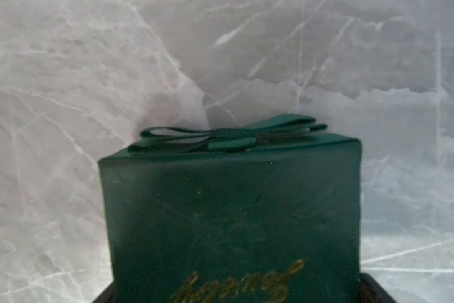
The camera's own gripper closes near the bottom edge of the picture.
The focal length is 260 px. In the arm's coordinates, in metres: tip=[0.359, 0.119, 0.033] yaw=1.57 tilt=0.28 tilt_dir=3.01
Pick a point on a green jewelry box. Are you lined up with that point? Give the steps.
Green jewelry box: pixel (233, 208)
Spot straight below the gripper: (246, 288)
Error right in the picture: about -0.004 m
Error up in the picture: about 0.033 m
Picture right, in the arm's axes = (cos(yaw), sin(yaw)) = (cos(1.57), sin(1.57)) = (0.001, 1.000)
Picture up, in the arm's axes = (-sin(yaw), cos(yaw)) = (-1.000, 0.001)
Move = error right * picture right + error up * picture up = -0.004 * (0.001, 1.000) + 0.033 * (-1.000, 0.001) = (-0.033, -0.004) m
Goal = tip + move = (0.359, 0.119) + (-0.033, -0.004) = (0.326, 0.115) m
Length of the move = sqrt((-0.033)^2 + (-0.004)^2) = 0.033 m
Lined up (within 0.02 m)? 0.033 >= 0.02, so no
